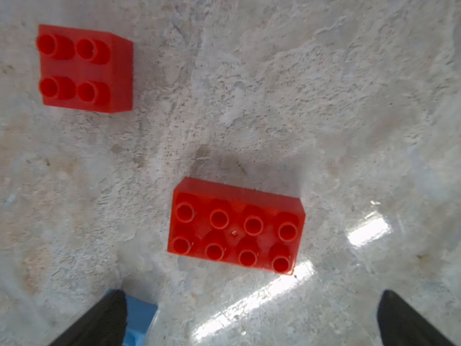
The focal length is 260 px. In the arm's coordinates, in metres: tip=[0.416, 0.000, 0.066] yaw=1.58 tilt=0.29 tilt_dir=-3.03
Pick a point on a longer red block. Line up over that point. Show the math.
Longer red block: at (235, 225)
Spot straight below the gripper: (261, 255)
Offset right in the picture ≈ -0.013 m
Offset up in the picture ≈ 0.014 m
Picture right, in the arm's axes = (cos(yaw), sin(yaw)) = (cos(1.58), sin(1.58)) = (-0.009, 1.000)
Picture up, in the arm's axes = (-sin(yaw), cos(yaw)) = (-1.000, -0.009)
Move = offset right * picture right + offset up * picture up = -0.013 * (-0.009, 1.000) + 0.014 * (-1.000, -0.009) = (-0.014, -0.013) m
New position = tip + move = (0.416, 0.000) + (-0.014, -0.013) = (0.402, -0.013) m
Distance to move = sqrt((-0.014)^2 + (-0.013)^2) = 0.019 m
Lined up already (within 0.02 m)? 0.019 < 0.02, so yes
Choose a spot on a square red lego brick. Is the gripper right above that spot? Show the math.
Square red lego brick: at (85, 57)
Spot straight below the gripper: (261, 255)
Offset right in the picture ≈ -0.075 m
Offset up in the picture ≈ 0.085 m
Picture right, in the arm's axes = (cos(yaw), sin(yaw)) = (cos(1.58), sin(1.58)) = (-0.009, 1.000)
Picture up, in the arm's axes = (-sin(yaw), cos(yaw)) = (-1.000, -0.009)
Move = offset right * picture right + offset up * picture up = -0.075 * (-0.009, 1.000) + 0.085 * (-1.000, -0.009) = (-0.084, -0.076) m
New position = tip + move = (0.416, 0.000) + (-0.084, -0.076) = (0.332, -0.076) m
Distance to move = sqrt((-0.084)^2 + (-0.076)^2) = 0.113 m
Lined up (within 0.02 m)? 0.113 >= 0.02, so no
